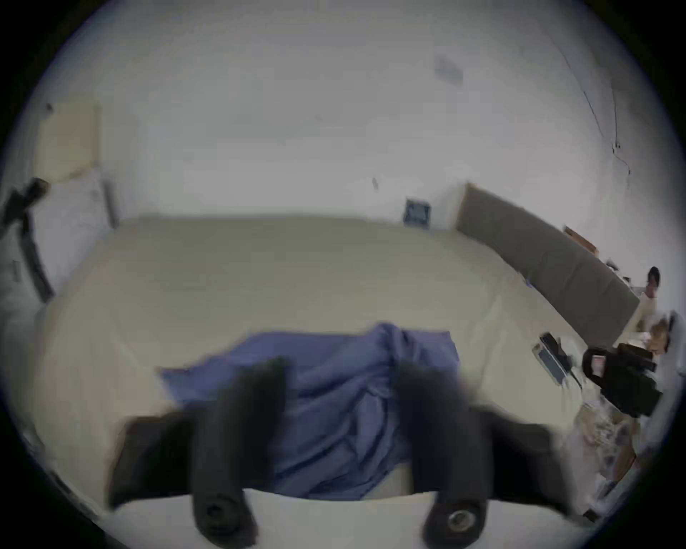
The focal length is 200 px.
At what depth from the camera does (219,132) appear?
2.245 ft

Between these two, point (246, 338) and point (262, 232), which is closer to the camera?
point (246, 338)

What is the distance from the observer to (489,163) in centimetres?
103.0

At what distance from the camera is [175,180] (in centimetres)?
73.9

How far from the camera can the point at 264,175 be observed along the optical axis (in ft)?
2.835

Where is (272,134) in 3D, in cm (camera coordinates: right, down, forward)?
(-33.3, -65.9, 76.5)

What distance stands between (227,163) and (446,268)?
1.099 metres

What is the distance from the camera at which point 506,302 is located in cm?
57.0

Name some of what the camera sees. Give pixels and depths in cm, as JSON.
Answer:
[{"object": "shirt", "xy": [334, 409], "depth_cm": 23.4}]

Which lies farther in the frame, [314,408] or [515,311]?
[515,311]

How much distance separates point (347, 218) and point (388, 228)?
0.753ft

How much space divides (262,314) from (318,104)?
3.100 feet

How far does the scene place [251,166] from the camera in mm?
823

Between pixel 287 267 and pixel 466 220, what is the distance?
1.090 metres

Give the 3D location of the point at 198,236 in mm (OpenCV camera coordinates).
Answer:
(-597, -160, 689)

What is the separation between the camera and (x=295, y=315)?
423 mm

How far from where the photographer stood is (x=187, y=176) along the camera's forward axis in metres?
0.752
